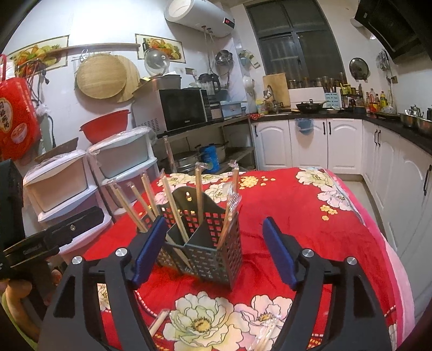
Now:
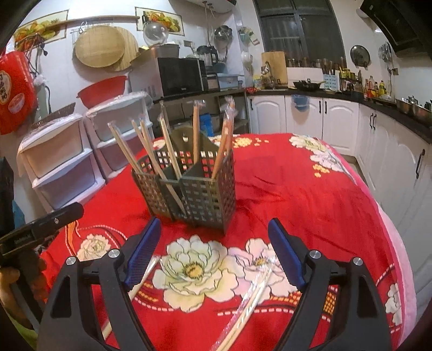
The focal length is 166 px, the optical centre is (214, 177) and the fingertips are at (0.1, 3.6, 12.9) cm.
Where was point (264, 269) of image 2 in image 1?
[268, 324]
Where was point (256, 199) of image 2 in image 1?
[263, 253]
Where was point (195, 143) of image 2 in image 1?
[199, 207]
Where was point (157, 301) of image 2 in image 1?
[168, 349]
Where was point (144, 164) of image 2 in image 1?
[149, 220]
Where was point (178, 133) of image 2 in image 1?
[182, 193]
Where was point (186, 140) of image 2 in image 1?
[189, 200]
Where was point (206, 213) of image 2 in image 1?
[212, 273]
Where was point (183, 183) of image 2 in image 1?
[189, 249]
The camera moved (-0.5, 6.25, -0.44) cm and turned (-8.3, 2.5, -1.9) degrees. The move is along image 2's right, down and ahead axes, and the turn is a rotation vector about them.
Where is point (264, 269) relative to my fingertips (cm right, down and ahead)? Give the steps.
Match in image 1: (268, 324)
Lens distortion: too large to triangulate
Depth by eye ≈ 19.5 cm
Right of the camera ≈ 6.8 cm
Down from the camera ≈ 12.5 cm
From the fingertips = (right, down, depth) − fingertips = (6.8, 12.5, 19.5) − (0.1, 3.6, 12.9) = (6.7, 8.9, 6.6) cm
Would the fingertips close on that exact spot? no
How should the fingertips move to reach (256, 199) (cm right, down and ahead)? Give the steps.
Match in image 1: (263, 253)
Lens distortion: too large to triangulate
Depth by eye ≈ 31.1 cm
Right of the camera ≈ 8.2 cm
Down from the camera ≈ 4.2 cm
From the fingertips = (right, down, depth) − fingertips = (8.2, 4.2, 31.1) − (0.1, 3.6, 12.9) = (8.1, 0.6, 18.2) cm
Would the fingertips close on that exact spot? no
